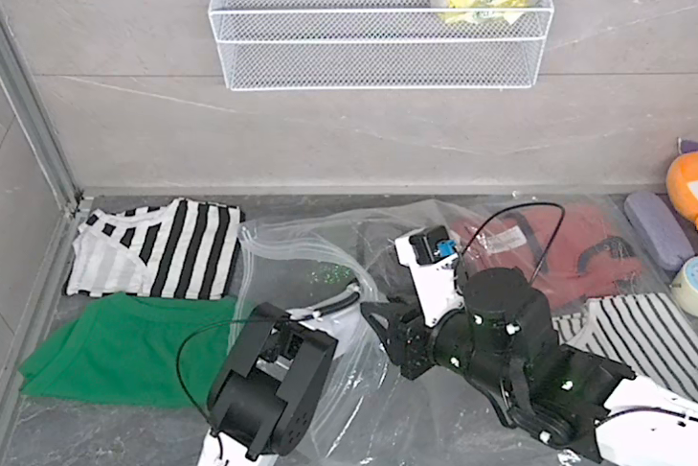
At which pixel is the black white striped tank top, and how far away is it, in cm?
(182, 246), 114.3 cm
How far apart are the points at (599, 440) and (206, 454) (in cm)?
36.6
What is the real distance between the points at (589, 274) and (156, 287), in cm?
67.4
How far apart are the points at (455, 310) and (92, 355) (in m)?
0.57
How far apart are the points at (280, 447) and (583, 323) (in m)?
0.57
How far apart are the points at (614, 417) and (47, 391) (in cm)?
76.6
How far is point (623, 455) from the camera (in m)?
0.56
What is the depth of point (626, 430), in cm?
54.4
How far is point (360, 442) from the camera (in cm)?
76.7
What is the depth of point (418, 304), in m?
0.68
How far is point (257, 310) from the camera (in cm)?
70.3
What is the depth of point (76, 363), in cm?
99.6
